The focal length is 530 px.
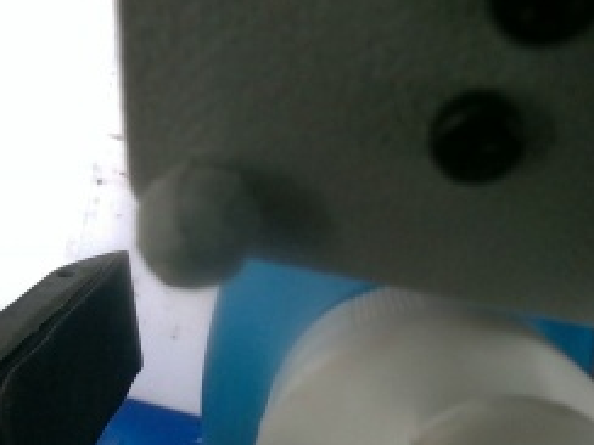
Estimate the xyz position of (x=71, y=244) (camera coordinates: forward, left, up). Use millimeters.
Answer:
(362, 152, -15)

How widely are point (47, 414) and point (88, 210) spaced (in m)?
0.29

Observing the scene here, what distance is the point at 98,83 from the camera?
34.3 centimetres

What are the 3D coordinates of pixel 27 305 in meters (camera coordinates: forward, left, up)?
(0.094, 0.047, -0.015)

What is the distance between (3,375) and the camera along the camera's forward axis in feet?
0.25

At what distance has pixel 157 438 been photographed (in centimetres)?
33.9

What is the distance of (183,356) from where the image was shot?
1.213 ft

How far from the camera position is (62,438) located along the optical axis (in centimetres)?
8.8

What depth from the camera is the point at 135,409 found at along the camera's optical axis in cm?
36.5

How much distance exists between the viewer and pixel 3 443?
0.07 m

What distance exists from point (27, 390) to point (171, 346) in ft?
0.98

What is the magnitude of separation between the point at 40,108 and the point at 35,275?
4.46 inches

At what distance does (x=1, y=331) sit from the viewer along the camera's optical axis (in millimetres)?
85

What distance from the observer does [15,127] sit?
0.35 m

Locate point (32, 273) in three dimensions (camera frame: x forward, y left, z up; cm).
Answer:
(36.8, 18.1, -3.5)
